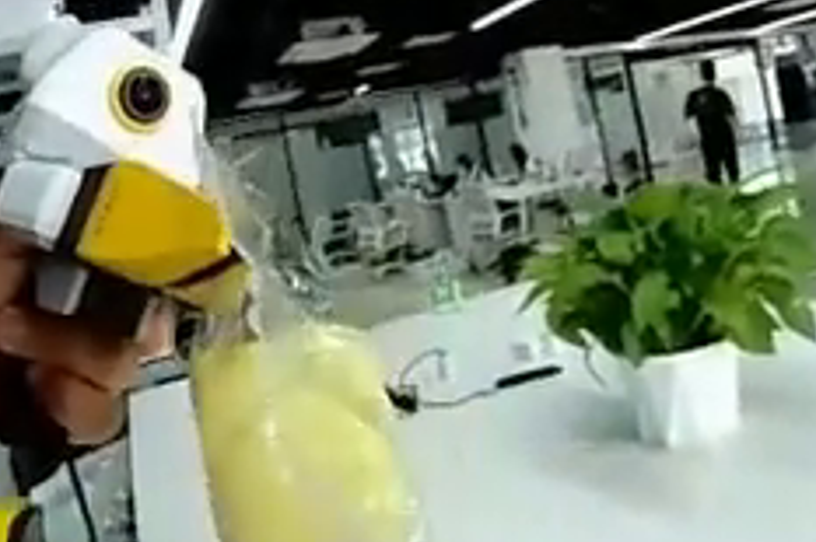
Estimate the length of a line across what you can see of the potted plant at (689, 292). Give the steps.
Actual size ≈ 27.7 cm
Edges: (614, 358), (794, 202)
Size in the image = √((794 − 614)² + (358 − 202)²) = 238 px
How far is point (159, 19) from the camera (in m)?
2.131
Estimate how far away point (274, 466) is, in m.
0.120
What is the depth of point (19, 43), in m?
1.967
